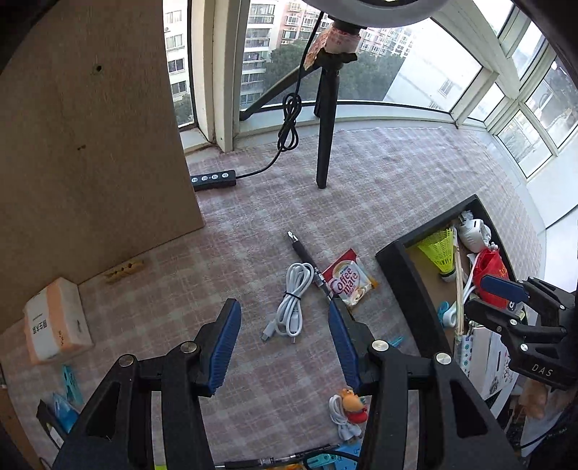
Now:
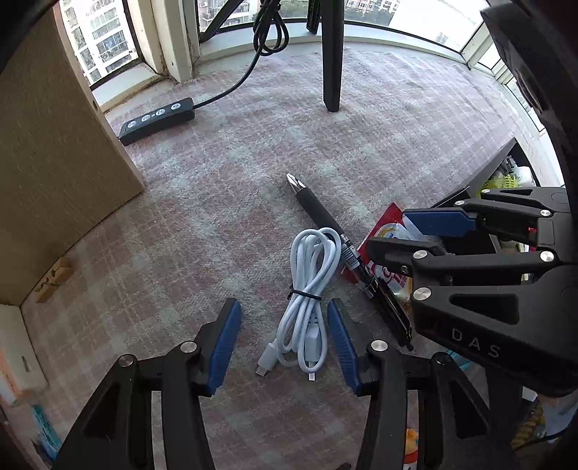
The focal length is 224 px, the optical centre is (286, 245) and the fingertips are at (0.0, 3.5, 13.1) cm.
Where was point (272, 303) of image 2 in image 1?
[274, 297]
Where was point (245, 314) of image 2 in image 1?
[259, 302]
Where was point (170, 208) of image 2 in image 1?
[221, 240]
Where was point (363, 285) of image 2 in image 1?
[325, 294]
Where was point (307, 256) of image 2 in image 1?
[295, 277]
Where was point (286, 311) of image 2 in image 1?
[281, 303]
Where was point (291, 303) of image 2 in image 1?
[284, 298]
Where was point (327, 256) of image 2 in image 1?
[305, 277]
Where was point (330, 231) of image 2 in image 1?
[308, 265]
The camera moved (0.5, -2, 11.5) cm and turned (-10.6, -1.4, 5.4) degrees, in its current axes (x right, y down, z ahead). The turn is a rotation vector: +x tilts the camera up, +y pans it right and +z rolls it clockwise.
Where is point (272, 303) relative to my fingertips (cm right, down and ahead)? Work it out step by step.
Same point in image 1: (274, 297)
Lens distortion: small
Without the rotation = (274, 297) rotated by (10.6, 1.4, -5.4) degrees = (283, 255)
Parallax in y = 255 - 303 = -48 px
Pixels from centre = 255 - 245 = 10 px
Depth = (focal length * move down - pixels from centre * move ahead) / parallax = (224 * (-2) - 10 * 11.5) / (-48) = (-448 - 115) / (-48) = -563 / (-48) = 11.7 cm
Right of the camera = (x - centre x) * depth / focal length = (272 - 286) * 11.7 / 224 = -0.7 cm
Down from the camera = (y - centre y) * depth / focal length = (303 - 245) * 11.7 / 224 = 3.0 cm
Offset = (right, down, depth) - fingertips = (-0.7, 3.0, 11.7) - (0.0, 3.5, 13.1) = (-0.7, -0.5, -1.4) cm
Between the fingers? yes
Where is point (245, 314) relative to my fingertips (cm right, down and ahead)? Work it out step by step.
Same point in image 1: (259, 302)
Lens distortion: small
Without the rotation = (259, 302) rotated by (10.6, 1.4, -5.4) degrees = (269, 261)
Parallax in y = 261 - 314 = -53 px
Pixels from centre = 261 - 245 = 16 px
Depth = (focal length * move down - pixels from centre * move ahead) / parallax = (224 * (-2) - 16 * 11.5) / (-53) = (-448 - 184) / (-53) = -632 / (-53) = 11.9 cm
Right of the camera: about -2.3 cm
Down from the camera: about 3.9 cm
Offset = (right, down, depth) - fingertips = (-2.3, 3.9, 11.9) - (0.0, 3.5, 13.1) = (-2.3, 0.4, -1.2) cm
Between the fingers? maybe
